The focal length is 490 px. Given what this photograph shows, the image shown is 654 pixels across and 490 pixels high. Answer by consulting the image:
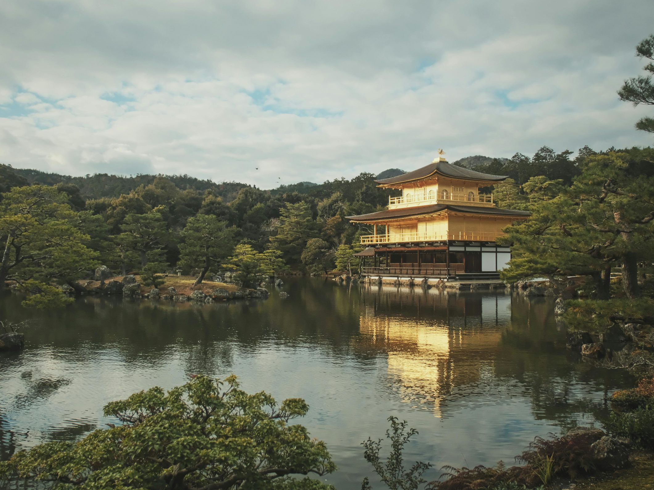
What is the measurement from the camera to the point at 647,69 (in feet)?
28.6

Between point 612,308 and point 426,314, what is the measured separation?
1091cm

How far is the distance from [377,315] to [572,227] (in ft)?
28.9

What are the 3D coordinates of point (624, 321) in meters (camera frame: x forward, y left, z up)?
(9.66, -5.82, -1.49)

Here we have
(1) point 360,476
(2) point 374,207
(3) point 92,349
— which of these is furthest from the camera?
(2) point 374,207

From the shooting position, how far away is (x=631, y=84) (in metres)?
8.74

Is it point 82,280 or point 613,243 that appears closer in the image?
point 613,243

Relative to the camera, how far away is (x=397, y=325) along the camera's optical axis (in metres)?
17.3

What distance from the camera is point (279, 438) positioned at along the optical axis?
4.06 meters

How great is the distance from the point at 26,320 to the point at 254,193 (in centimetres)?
4461

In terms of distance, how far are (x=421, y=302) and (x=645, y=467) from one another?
61.7 feet

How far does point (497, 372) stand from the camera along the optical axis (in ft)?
35.1

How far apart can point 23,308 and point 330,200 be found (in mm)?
39572

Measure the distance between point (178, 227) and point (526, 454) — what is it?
4725 centimetres

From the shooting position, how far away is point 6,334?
42.6 feet

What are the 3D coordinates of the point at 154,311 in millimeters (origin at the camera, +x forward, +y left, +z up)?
(21190, 7608, -2911)

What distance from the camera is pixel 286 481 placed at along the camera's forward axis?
450cm

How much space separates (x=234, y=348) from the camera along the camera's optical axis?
1340cm

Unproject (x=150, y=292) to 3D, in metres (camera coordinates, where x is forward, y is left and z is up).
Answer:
(26.76, 9.80, -2.62)

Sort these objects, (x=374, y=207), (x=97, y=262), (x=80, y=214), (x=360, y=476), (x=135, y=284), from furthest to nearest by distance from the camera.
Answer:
1. (x=374, y=207)
2. (x=80, y=214)
3. (x=135, y=284)
4. (x=97, y=262)
5. (x=360, y=476)

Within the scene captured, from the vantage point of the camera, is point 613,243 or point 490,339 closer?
point 613,243

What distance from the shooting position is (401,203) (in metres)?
40.7

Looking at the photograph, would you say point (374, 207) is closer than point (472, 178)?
No
